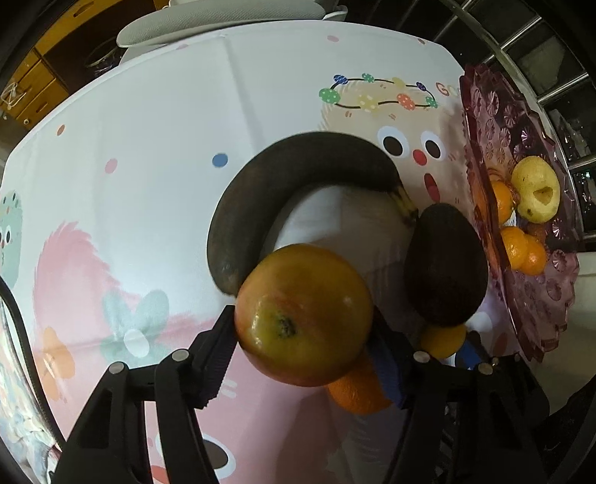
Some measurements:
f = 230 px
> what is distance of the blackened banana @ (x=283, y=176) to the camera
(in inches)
Around 4.6 inches
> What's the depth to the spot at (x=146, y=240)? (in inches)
Around 5.0 inches
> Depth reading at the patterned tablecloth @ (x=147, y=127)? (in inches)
Around 5.2 inches
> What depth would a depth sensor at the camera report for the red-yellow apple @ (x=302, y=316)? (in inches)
Around 3.2 inches
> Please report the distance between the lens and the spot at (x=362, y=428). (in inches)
Around 5.3 inches
